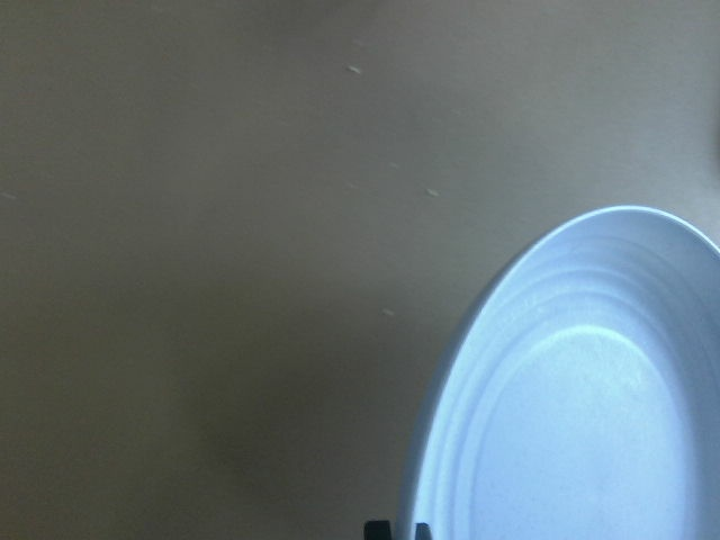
What depth would a depth sensor at the camera report for pixel (122,163)? 7.8 inches
camera to pixel (164,65) distance pls 8.0 inches
Verify: pixel (675,87) has smaller depth from the camera than pixel (212,216). Answer yes or no. no
Depth reading at pixel (203,285)? 8.3 inches
For this image, is pixel (129,262) less than 20 inches away from the camera? Answer yes or no. yes
What distance separates pixel (164,65) from pixel (675,87)? 11.2 inches
